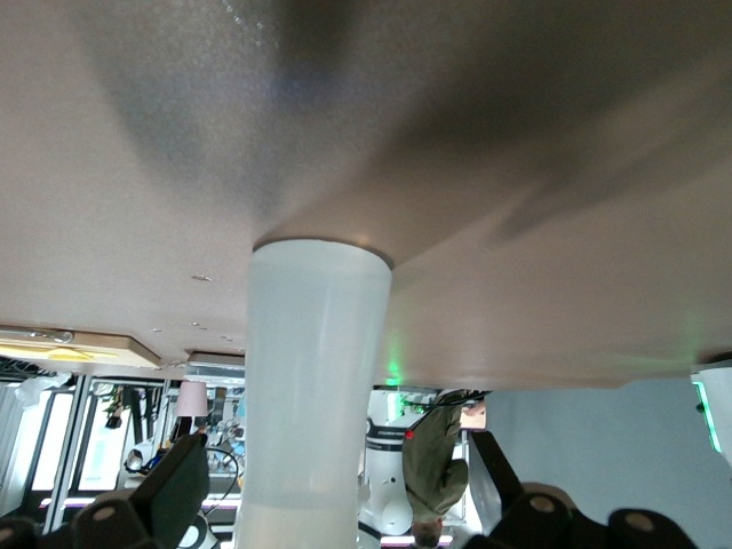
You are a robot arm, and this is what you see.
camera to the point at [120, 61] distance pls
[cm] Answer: 9.5 centimetres
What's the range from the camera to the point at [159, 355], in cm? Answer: 76.3 centimetres
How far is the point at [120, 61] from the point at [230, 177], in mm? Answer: 51 millimetres
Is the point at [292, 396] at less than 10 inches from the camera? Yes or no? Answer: yes
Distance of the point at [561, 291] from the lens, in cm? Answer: 24.7 centimetres
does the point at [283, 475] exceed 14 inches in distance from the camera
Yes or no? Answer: no
